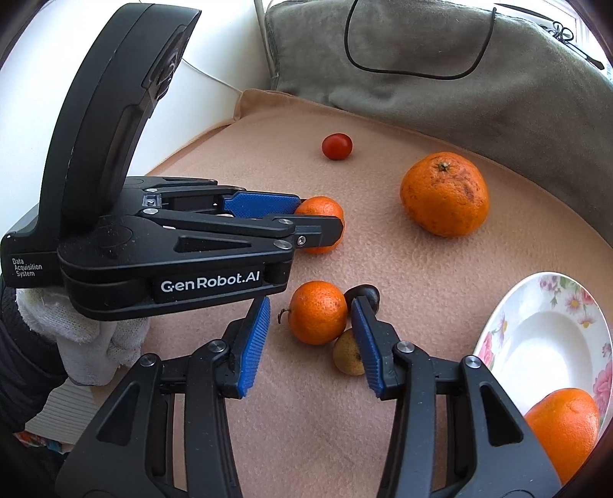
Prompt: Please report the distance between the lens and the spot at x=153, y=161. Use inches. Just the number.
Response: 11.7

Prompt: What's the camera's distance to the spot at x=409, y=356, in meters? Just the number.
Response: 0.070

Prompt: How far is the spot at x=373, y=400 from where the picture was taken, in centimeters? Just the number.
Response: 10.6

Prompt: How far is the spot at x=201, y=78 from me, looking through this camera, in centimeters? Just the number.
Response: 27.9

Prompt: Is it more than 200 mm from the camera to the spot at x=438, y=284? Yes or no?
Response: No.

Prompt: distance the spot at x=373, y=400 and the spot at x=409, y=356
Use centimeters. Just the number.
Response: 6.1

